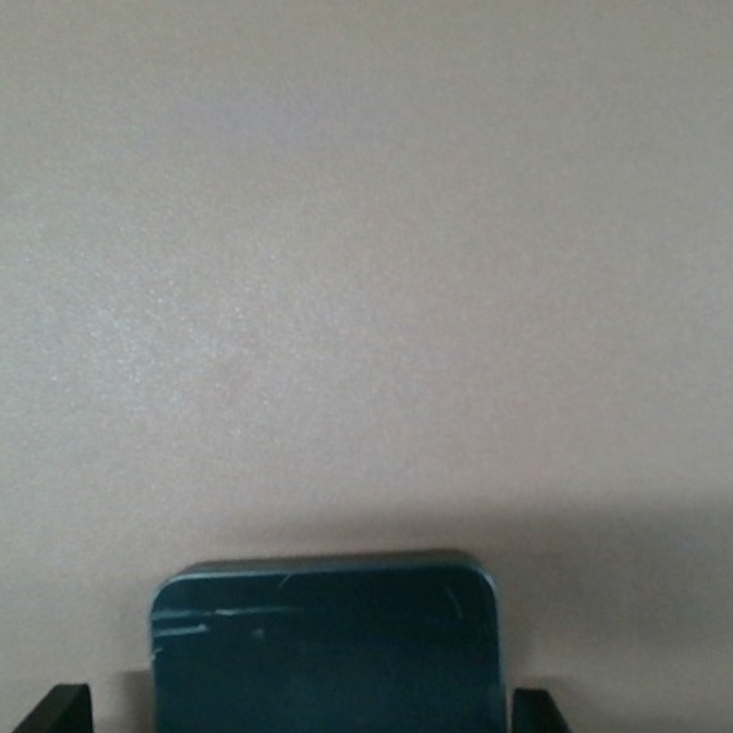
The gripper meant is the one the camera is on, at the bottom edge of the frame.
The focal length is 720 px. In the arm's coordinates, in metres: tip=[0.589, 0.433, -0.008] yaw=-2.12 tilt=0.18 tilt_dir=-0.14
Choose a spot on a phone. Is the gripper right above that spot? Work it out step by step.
Phone: at (333, 696)
Spot straight below the gripper: (308, 706)
Offset right in the picture ~ 0.007 m
Offset up in the picture ~ 0.008 m
Picture right, in the arm's axes = (cos(yaw), sin(yaw)) = (cos(-2.12), sin(-2.12)) = (-0.522, -0.853)
Picture up, in the arm's axes = (-sin(yaw), cos(yaw)) = (0.853, -0.522)
Move = offset right * picture right + offset up * picture up = 0.007 * (-0.522, -0.853) + 0.008 * (0.853, -0.522) = (0.003, -0.010) m
Target = tip + move = (0.589, 0.433) + (0.003, -0.010) = (0.592, 0.423) m
Length of the move = sqrt(0.003**2 + (-0.010)**2) = 0.010 m
Lined up (within 0.02 m)? 0.010 < 0.02, so yes
